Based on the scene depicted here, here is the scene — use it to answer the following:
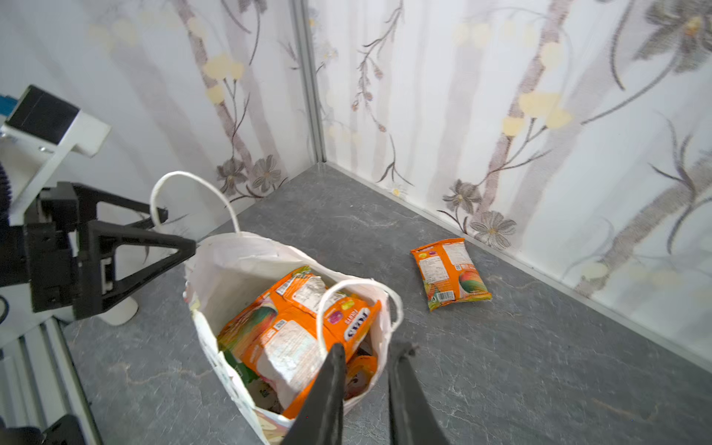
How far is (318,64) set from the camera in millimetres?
708

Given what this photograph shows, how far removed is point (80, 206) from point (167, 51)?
0.375 m

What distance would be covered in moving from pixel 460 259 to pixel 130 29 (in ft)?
2.438

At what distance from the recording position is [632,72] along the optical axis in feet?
1.190

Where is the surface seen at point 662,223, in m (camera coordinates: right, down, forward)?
(0.504, 0.017, 0.426)

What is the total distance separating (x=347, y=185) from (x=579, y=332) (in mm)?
633

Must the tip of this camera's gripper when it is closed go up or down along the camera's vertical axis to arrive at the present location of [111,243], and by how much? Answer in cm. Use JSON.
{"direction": "up", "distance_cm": 2.9}

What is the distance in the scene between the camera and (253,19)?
572 millimetres

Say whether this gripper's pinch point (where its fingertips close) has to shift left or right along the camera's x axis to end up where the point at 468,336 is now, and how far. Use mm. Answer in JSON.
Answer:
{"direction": "right", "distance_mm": 198}

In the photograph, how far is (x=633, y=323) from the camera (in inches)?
20.10

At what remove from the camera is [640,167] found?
16.08 inches

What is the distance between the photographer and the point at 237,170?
698 millimetres

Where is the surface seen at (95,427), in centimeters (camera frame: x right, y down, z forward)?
(-42.4, 31.4, 39.5)

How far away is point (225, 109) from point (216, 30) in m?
0.149

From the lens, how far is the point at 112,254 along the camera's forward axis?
194 mm

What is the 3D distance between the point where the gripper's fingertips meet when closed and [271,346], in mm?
202

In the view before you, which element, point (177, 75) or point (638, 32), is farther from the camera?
point (177, 75)

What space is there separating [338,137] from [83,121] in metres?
0.654

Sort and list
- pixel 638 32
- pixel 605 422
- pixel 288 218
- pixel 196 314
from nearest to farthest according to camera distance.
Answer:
1. pixel 196 314
2. pixel 638 32
3. pixel 605 422
4. pixel 288 218

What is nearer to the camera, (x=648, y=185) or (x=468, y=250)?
(x=648, y=185)

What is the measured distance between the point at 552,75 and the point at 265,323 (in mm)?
554

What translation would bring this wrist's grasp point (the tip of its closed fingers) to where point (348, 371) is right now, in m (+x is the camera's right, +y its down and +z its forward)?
(-0.015, 0.092, 0.148)

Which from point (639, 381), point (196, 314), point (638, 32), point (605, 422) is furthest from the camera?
point (639, 381)

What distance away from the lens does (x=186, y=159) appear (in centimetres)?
58.7

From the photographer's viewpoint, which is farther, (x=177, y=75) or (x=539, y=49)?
(x=177, y=75)

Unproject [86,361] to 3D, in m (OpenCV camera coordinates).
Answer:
(-0.508, 0.251, 0.458)

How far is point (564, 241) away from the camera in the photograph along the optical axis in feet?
1.769
